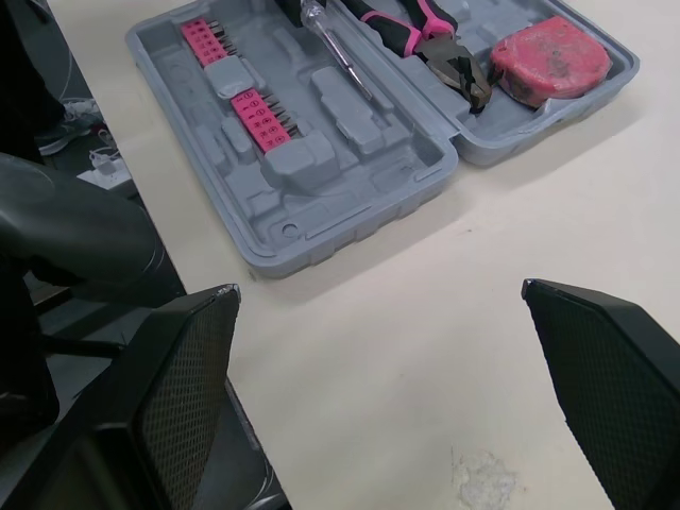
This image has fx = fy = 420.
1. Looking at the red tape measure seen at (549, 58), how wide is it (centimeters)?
5.9 centimeters
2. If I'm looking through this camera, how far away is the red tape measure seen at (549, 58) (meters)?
0.235 meters
